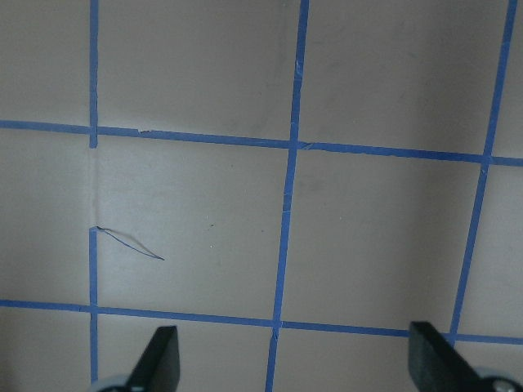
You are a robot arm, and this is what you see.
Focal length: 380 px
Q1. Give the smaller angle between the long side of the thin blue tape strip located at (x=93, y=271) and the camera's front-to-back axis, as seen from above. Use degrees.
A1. approximately 0°

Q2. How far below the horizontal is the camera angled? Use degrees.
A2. approximately 79°

